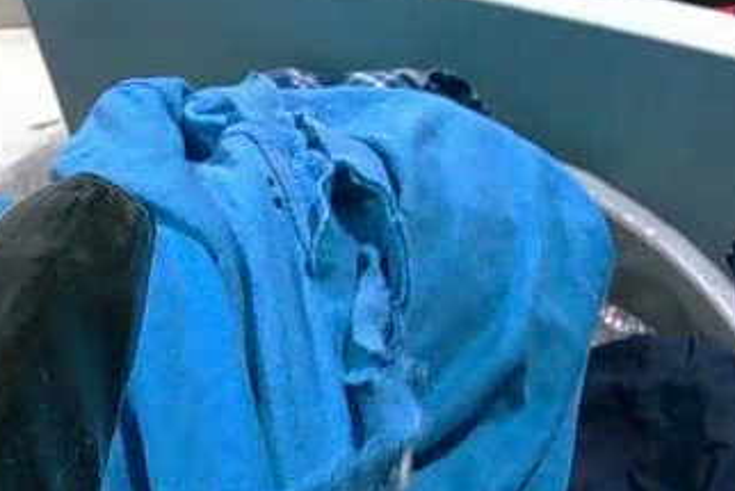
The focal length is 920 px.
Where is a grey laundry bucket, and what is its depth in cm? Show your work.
Position in the image: (669, 284)
Endpoints: (627, 309), (682, 236)
Apparent size = sqrt((682 - 627)**2 + (309 - 236)**2) = 91 px
Real size ~ 3.5 cm
Distance from the camera = focal length * real size / apparent size = 920 * 3.5 / 91 = 35.4 cm
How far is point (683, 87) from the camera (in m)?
0.352
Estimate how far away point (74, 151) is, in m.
0.283
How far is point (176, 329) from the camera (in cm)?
21.5
